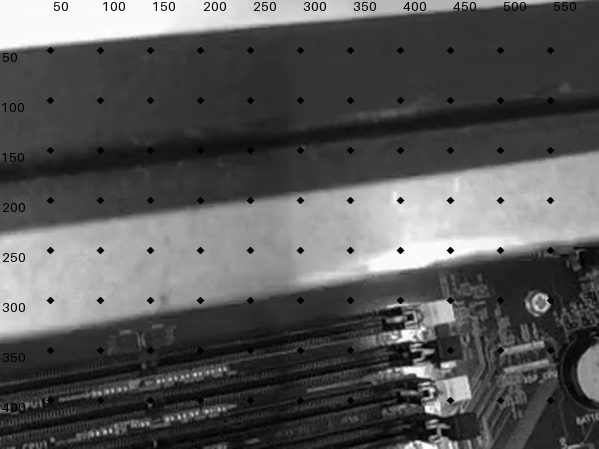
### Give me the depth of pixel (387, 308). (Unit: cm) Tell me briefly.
Looks like 19.9 centimetres.

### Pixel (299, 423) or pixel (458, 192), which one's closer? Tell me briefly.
Pixel (458, 192).

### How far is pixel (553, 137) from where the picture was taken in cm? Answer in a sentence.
The camera is 5.2 centimetres from pixel (553, 137).

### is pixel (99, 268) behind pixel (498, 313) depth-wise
no

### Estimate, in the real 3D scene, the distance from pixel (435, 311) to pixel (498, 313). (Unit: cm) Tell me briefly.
Around 3.3 centimetres, point to point.

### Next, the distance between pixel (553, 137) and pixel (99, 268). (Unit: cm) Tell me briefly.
Somewhere around 3.4 centimetres.

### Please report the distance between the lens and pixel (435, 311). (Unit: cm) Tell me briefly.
18.7 centimetres, roughly.

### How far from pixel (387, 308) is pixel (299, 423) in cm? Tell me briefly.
About 4.1 centimetres, straight-line.

